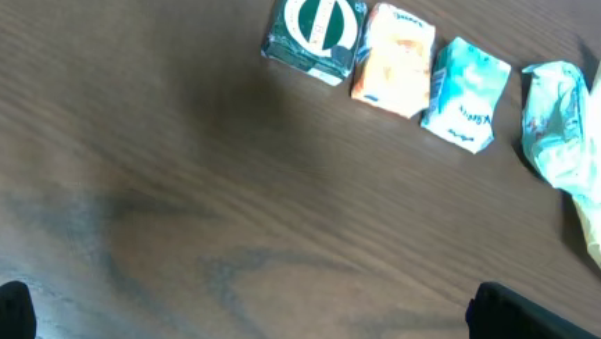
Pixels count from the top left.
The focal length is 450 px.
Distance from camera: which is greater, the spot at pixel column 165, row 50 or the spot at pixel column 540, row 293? the spot at pixel column 540, row 293
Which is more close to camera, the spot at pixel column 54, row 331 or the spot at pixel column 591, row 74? the spot at pixel column 54, row 331
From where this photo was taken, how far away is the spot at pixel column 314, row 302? 11.6 in
